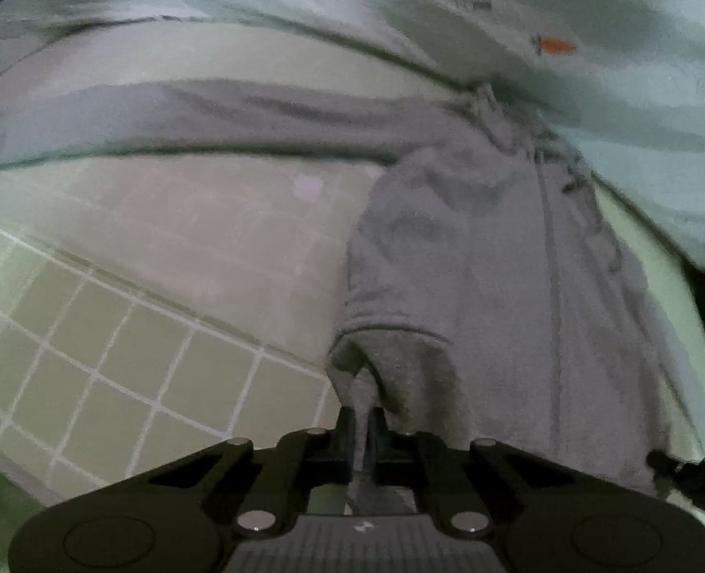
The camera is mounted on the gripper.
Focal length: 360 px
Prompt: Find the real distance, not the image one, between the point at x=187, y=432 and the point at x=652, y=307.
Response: 0.560 meters or so.

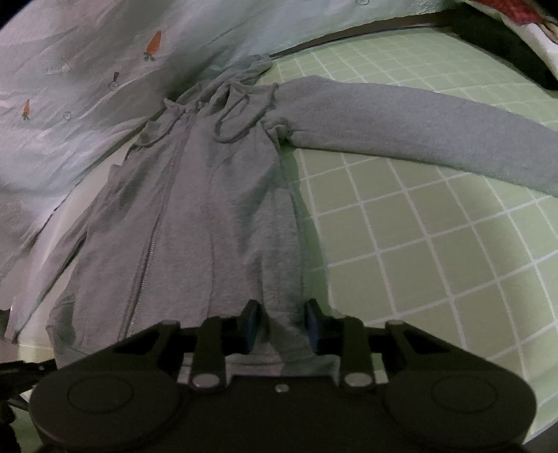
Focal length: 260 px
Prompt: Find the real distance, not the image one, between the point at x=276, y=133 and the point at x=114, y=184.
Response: 0.293 meters or so.

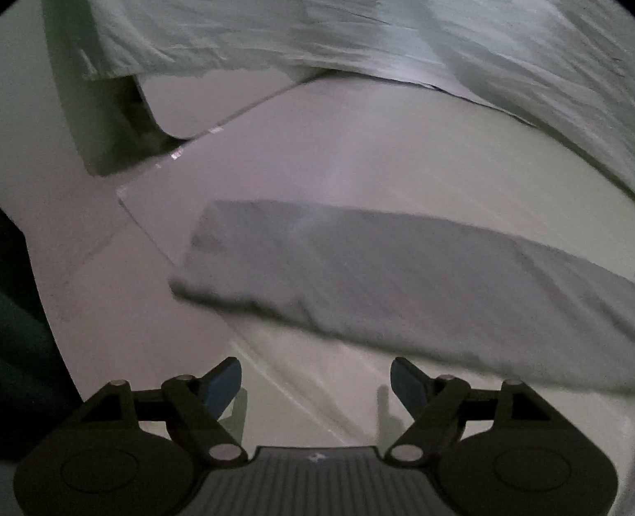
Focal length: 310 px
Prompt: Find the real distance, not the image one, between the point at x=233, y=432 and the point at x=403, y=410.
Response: 0.101 meters or so.

